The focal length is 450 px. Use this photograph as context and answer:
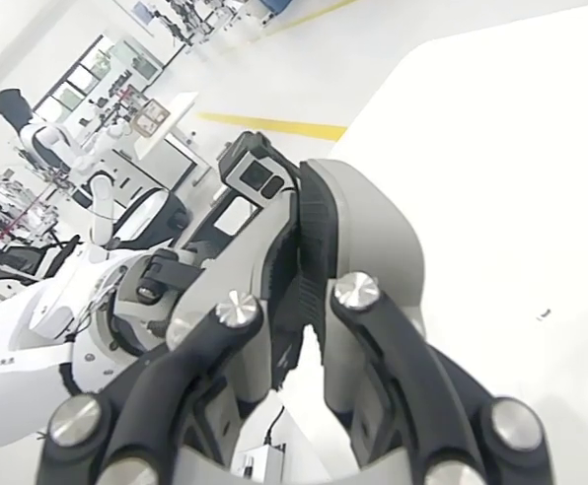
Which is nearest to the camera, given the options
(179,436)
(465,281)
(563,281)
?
(179,436)

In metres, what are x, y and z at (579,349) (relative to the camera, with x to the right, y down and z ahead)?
(0.202, 0.072, 0.320)

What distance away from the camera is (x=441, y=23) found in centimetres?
220.8

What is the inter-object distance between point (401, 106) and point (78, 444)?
2.233ft

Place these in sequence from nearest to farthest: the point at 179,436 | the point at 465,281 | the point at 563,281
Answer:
the point at 179,436, the point at 563,281, the point at 465,281

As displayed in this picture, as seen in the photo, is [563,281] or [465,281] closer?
[563,281]

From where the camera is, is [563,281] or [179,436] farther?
[563,281]

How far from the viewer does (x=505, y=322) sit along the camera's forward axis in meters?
0.370

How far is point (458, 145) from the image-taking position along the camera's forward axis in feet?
1.737

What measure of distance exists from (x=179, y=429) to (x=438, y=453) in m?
0.041

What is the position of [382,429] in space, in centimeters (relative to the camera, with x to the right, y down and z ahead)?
(1.6, 3.2, 8.3)

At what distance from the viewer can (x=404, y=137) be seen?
0.621 meters

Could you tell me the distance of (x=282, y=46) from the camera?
4104 millimetres

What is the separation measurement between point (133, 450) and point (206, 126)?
4.392 meters

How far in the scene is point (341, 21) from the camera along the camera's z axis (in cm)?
333.9

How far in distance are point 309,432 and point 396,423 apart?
403 millimetres

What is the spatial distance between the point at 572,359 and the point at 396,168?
1.101 feet

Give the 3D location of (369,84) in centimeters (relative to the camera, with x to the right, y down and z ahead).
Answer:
(43.7, -93.0, 242.8)

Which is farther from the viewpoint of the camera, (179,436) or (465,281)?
(465,281)

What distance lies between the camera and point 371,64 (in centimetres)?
253.7

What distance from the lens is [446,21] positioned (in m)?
2.188

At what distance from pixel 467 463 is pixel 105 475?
52mm

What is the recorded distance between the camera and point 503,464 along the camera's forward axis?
72mm
